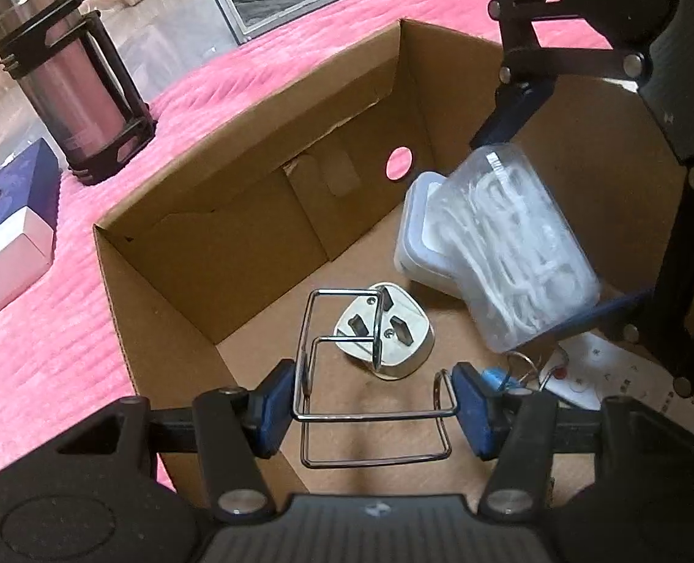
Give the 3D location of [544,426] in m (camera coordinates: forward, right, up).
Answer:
(0.080, 0.038, -0.029)

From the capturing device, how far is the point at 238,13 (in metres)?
0.62

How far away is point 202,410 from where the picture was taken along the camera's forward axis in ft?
0.31

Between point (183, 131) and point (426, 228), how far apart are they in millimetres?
386

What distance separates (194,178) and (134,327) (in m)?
0.09

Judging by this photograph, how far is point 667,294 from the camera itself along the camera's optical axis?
0.13m

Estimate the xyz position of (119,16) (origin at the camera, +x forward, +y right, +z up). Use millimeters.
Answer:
(1359, -885, 981)

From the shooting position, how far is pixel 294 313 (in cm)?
29.7

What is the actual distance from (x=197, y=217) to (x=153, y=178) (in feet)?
0.11

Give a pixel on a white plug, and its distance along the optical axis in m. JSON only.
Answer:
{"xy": [388, 337], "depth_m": 0.244}

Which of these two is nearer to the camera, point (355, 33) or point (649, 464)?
point (649, 464)

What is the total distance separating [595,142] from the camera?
7.09 inches

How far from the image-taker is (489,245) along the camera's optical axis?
0.624 feet

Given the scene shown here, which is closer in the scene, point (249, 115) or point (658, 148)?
point (658, 148)

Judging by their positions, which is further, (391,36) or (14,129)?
(14,129)

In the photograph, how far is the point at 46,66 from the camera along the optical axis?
394mm

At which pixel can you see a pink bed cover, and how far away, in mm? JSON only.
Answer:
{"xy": [21, 349], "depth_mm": 368}

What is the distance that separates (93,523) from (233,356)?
0.24m

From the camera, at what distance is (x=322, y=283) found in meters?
0.30

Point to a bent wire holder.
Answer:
(370, 422)
